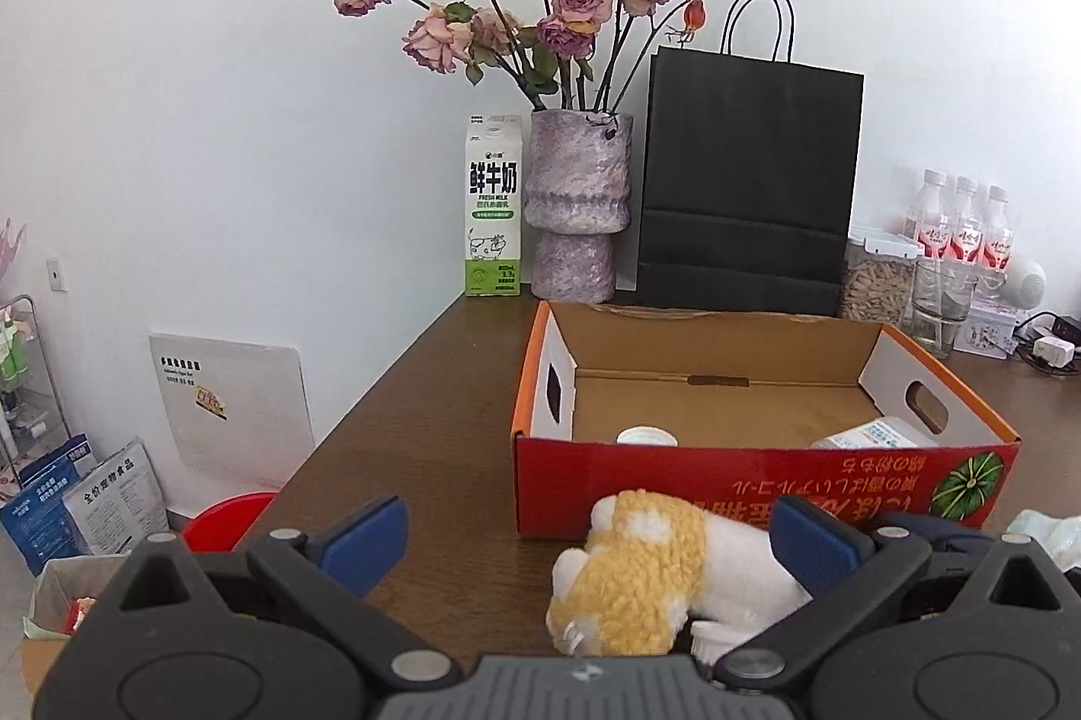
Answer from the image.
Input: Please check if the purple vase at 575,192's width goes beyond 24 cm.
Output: No.
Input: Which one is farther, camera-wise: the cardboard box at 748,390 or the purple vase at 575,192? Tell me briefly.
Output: I think the purple vase.
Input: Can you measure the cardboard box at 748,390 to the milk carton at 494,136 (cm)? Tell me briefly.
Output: Close to 42.8 cm.
